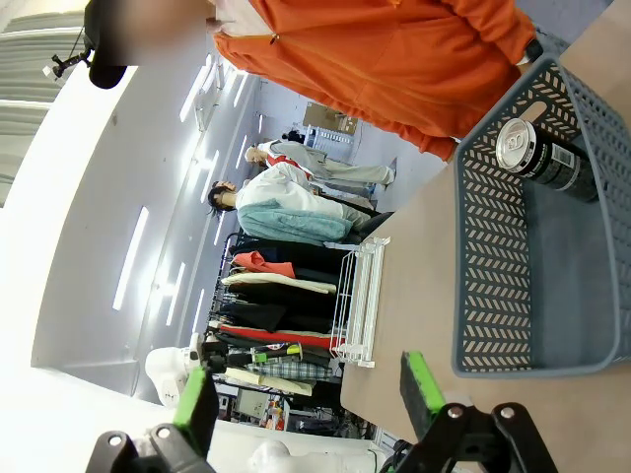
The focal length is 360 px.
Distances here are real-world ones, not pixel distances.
Query: Between the spot at [442, 231] and the spot at [541, 265], how far is it? Roughly is fine. Spell it out.
Result: thirty-two centimetres
Query: Measure the spot at [210, 146] to the basket located at [493, 256], straight line. Roughly is fine. Spell it out.
Result: four hundred thirty-eight centimetres
Query: The basket located at [493, 256] vs the spot at [491, 67]: is the first one nearer the camera? Return a boolean.
Result: true
Query: Is the separation between the spot at [541, 265] and the camera under 80 centimetres? Return a boolean.
Result: true
Query: Which one is less deep in the scene, the spot at [545, 353] or the spot at [55, 177]?
Result: the spot at [545, 353]
Query: Does the spot at [210, 146] sit beyond the 690 centimetres mark from the camera? Return a boolean.
Result: false
